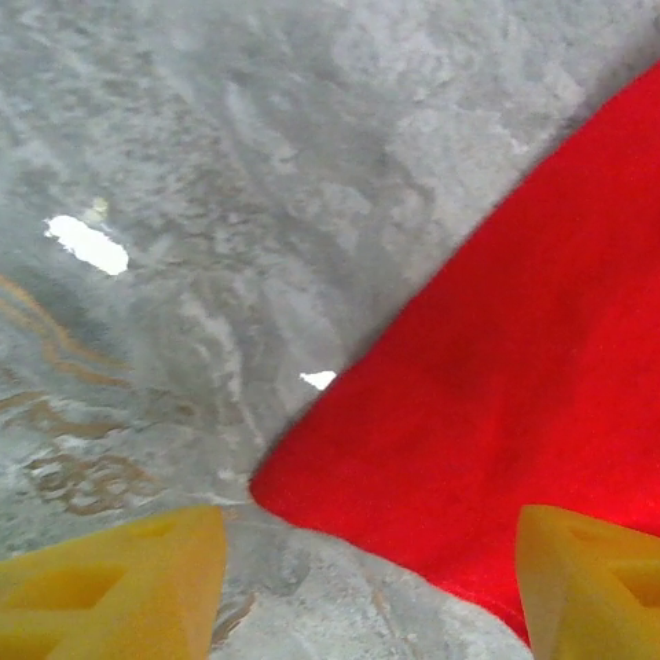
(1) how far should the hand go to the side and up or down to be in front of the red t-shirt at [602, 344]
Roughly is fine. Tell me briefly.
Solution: Adjust 48 millimetres right and 21 millimetres up.
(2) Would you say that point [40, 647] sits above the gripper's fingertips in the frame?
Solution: No.
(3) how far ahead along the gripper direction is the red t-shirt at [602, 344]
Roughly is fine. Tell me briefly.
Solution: About 31 millimetres along the axis.
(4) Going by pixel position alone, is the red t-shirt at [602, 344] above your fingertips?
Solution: Yes.
